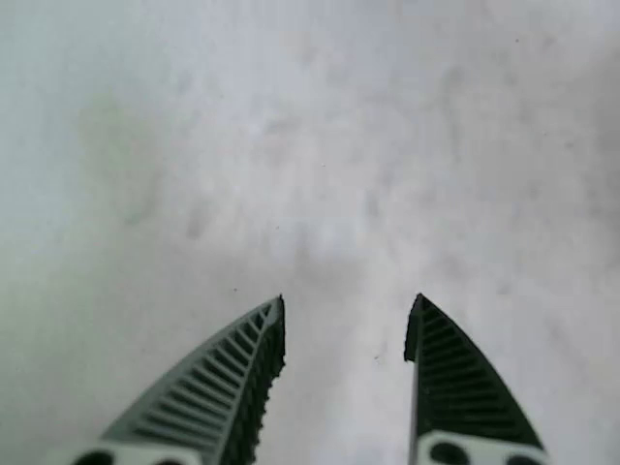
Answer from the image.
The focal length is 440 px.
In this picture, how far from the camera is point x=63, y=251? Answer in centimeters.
Point x=63, y=251 sits about 18.1cm away.

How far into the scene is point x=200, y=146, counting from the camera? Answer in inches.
Looks like 6.9in.

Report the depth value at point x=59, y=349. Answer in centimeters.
Around 17.4cm.

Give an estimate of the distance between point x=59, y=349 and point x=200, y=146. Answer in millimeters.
I'd say 98mm.

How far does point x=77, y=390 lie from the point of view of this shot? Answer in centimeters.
Roughly 17.0cm from the viewpoint.

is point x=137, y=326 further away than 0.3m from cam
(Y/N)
N

